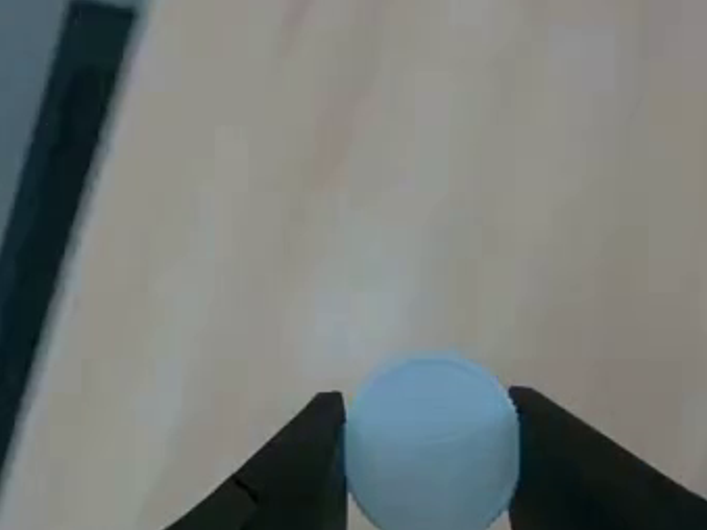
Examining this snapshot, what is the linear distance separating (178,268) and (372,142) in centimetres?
7.4

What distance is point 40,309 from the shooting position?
0.665m

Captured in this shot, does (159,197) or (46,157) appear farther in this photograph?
(46,157)

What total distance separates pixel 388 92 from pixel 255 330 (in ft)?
0.283

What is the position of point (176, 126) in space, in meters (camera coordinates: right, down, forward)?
(-0.058, -0.045, 0.225)

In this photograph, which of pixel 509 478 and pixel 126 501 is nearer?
pixel 509 478

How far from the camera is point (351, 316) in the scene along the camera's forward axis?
0.210 meters

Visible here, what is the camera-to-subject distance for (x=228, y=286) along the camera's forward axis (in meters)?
0.216

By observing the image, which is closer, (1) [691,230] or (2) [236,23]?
(2) [236,23]

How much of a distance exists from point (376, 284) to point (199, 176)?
0.068 m

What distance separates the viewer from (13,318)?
66.8 centimetres

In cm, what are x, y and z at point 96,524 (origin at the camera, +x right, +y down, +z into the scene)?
(-8.2, 8.3, 21.1)

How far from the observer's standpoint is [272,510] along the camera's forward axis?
0.066 meters

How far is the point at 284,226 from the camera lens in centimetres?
21.7

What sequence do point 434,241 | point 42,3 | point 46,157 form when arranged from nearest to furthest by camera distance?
point 434,241, point 46,157, point 42,3

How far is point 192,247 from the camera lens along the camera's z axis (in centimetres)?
21.9

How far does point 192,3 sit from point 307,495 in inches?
7.81

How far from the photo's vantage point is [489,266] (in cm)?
20.7

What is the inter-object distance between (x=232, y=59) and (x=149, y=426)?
0.401 feet

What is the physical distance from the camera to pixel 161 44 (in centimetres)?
22.9

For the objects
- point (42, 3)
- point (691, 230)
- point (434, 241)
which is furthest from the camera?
point (42, 3)

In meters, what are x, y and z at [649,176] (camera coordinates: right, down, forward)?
(0.152, -0.045, 0.350)
